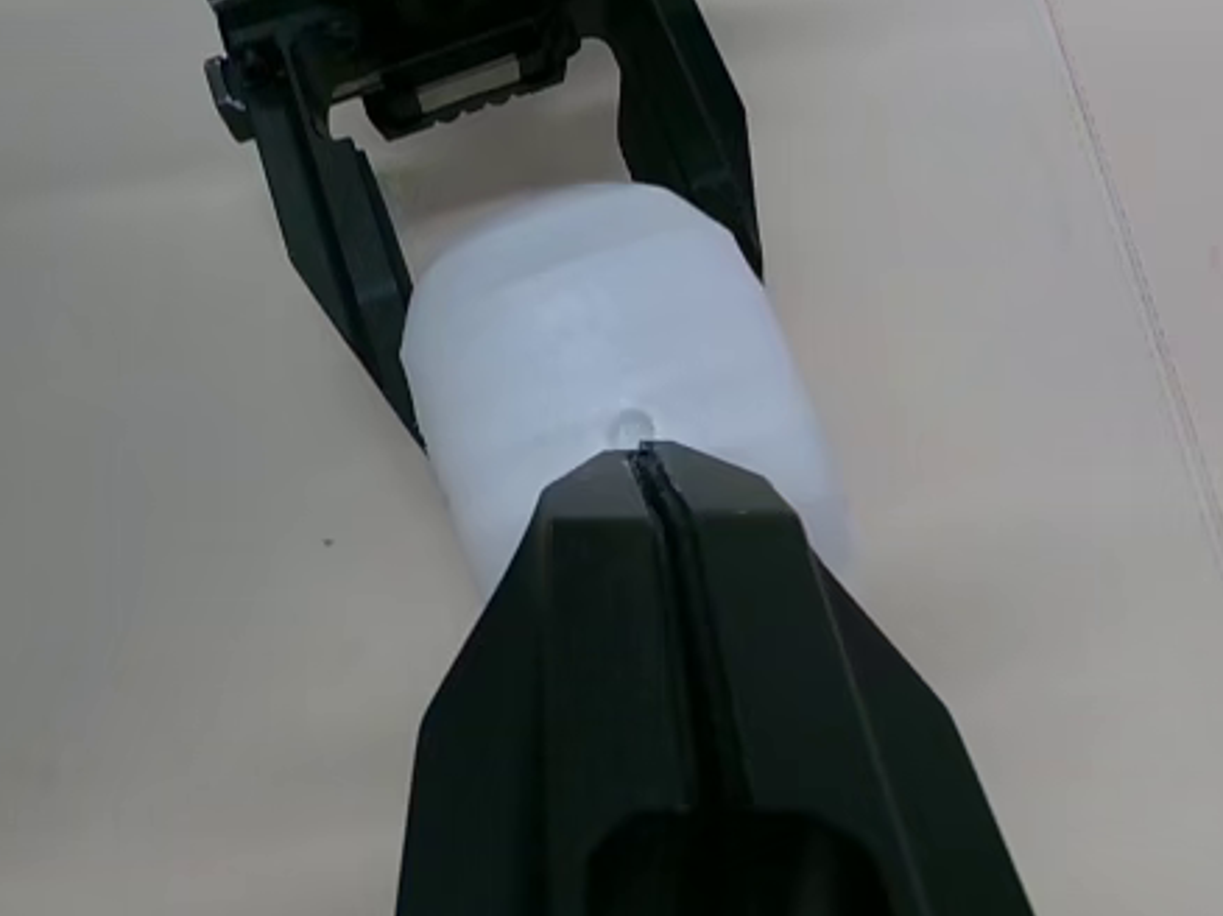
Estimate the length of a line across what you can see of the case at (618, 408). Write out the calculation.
Real size ≈ 4.3 cm
Edges: (431, 468), (790, 354)
Apparent size = sqrt((790 - 431)^2 + (468 - 354)^2) = 377 px
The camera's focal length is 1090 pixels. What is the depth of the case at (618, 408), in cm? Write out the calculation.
Depth = focal length * real size / apparent size = 1090 * 4.3 / 377 = 12.4 cm
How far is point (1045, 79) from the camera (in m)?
0.264
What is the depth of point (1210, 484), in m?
0.231
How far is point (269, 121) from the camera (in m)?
0.168
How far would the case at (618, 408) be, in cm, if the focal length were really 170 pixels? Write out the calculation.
Depth = focal length * real size / apparent size = 170 * 4.3 / 377 = 1.9 cm
